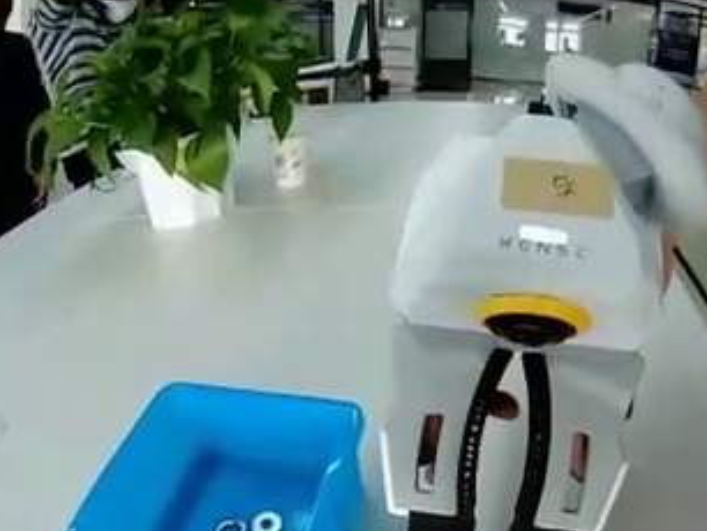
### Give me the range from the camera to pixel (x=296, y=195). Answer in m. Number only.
0.732

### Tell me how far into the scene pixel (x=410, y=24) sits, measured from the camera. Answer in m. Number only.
5.651

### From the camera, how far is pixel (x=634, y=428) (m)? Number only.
0.250

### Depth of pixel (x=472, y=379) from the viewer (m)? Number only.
0.154

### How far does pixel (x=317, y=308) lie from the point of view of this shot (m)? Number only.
0.423

